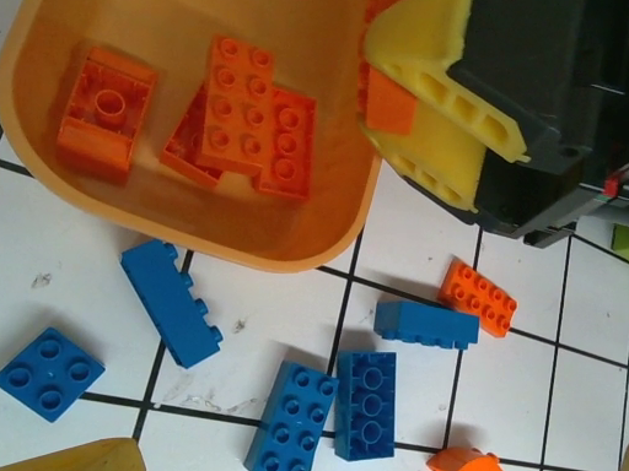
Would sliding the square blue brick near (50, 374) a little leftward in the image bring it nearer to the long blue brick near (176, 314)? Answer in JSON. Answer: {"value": "no"}
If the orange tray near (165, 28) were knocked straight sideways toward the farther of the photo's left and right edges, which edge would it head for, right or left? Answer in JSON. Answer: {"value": "right"}
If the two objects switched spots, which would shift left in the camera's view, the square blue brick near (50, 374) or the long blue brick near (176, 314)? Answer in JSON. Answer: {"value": "the long blue brick"}
